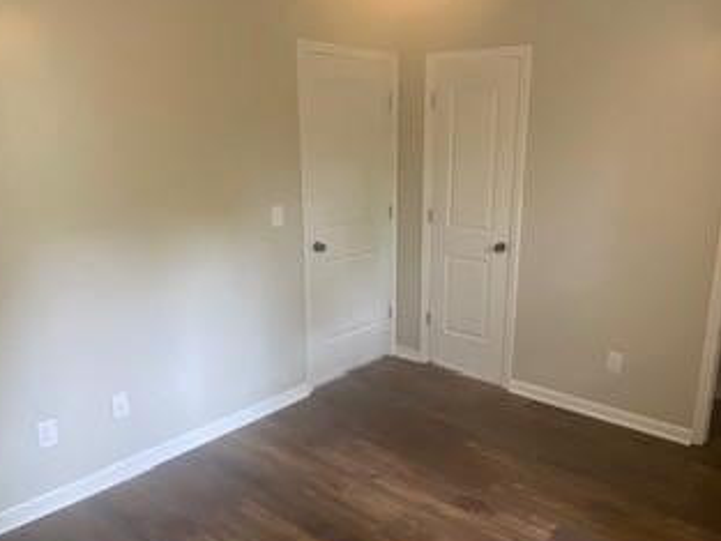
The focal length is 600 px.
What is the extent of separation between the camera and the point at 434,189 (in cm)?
391

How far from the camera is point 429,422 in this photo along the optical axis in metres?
3.37

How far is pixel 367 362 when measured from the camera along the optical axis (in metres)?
4.20

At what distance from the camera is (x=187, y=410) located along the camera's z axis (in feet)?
10.3

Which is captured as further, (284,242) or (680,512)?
(284,242)

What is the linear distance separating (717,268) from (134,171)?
9.07ft

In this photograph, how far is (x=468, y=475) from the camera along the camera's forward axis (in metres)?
2.83

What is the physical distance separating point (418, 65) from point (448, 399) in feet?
6.89

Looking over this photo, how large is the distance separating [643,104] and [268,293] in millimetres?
2216

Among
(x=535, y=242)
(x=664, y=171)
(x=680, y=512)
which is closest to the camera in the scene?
(x=680, y=512)

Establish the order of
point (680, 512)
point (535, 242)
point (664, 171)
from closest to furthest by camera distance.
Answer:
point (680, 512), point (664, 171), point (535, 242)

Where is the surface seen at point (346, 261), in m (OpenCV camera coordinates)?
(-0.07, -0.06, 3.87)

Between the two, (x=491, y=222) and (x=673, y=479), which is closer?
(x=673, y=479)

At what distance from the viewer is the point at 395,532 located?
95.7 inches

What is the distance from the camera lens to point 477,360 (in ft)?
12.8

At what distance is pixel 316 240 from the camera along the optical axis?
11.9ft

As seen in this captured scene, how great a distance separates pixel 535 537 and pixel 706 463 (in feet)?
3.66

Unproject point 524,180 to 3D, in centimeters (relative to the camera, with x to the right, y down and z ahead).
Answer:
(97, -52, 346)

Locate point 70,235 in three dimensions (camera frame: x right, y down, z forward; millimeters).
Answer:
(-1178, -140, 2596)

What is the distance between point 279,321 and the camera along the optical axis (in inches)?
139

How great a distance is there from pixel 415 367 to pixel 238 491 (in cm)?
171

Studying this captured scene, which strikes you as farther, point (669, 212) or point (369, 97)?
point (369, 97)

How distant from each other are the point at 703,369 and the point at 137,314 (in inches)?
110
